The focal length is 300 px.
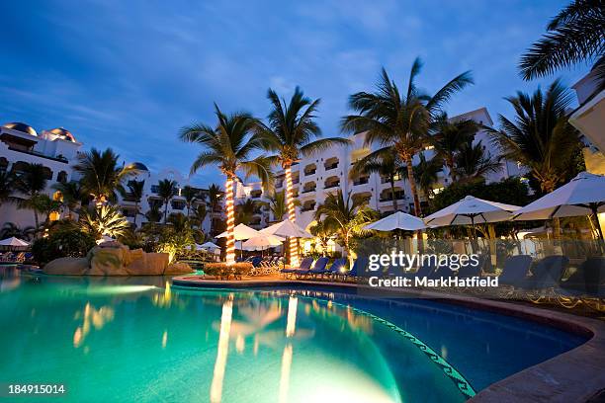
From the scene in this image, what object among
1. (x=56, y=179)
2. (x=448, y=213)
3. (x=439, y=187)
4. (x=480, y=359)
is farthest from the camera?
(x=56, y=179)

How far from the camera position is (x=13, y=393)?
3.08 metres

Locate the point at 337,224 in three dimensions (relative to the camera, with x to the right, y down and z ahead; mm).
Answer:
(2586, 1712, 22094)

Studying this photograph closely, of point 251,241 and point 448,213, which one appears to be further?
point 251,241

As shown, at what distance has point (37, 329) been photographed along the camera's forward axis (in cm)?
538

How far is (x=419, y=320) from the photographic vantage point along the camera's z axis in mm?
6547

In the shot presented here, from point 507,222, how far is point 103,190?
27675mm

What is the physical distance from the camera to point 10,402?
2.89 metres

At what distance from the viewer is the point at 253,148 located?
14945mm

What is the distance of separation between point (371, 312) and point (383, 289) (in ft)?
9.43

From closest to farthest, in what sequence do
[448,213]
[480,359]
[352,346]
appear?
[480,359]
[352,346]
[448,213]

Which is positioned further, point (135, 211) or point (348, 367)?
point (135, 211)

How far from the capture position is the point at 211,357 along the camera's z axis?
4.24m

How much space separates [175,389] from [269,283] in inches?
362

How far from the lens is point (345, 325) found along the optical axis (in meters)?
6.23

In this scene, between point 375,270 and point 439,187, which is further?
point 439,187

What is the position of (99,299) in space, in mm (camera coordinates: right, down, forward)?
(-5850, 2832, 8633)

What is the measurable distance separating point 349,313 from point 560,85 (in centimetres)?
1193

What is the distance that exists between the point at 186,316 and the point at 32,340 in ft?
8.86

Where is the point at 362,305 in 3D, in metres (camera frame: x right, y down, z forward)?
(1.67, 2.92, 8.39)

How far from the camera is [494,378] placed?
3.41 metres

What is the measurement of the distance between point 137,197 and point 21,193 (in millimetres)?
12783

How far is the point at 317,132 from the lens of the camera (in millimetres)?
16688
